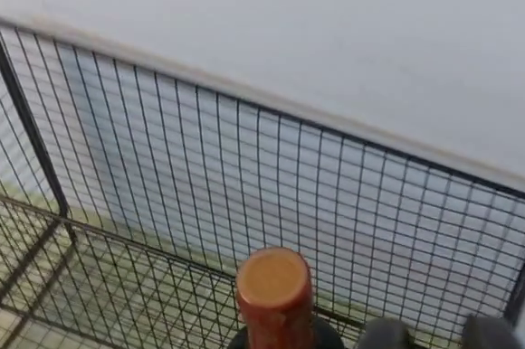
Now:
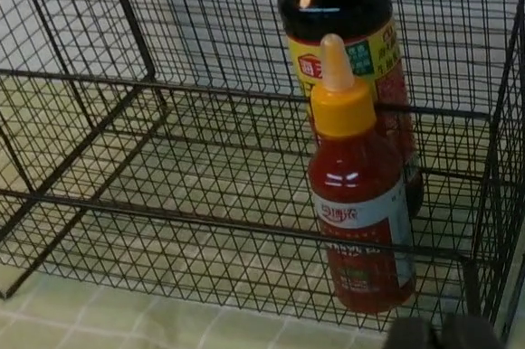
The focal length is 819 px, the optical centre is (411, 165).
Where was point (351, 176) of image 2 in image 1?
out of view
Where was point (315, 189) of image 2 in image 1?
out of view
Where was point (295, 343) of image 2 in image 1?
out of view
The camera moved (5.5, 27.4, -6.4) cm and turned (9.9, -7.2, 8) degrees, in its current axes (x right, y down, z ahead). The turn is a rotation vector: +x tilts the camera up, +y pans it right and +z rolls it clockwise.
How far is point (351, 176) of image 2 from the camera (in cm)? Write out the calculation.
In image 1: out of view, so can't triangulate
Estimated depth ≈ 43.5 cm
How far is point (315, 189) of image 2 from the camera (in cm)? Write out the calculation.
In image 1: out of view, so can't triangulate
Estimated depth ≈ 44.8 cm
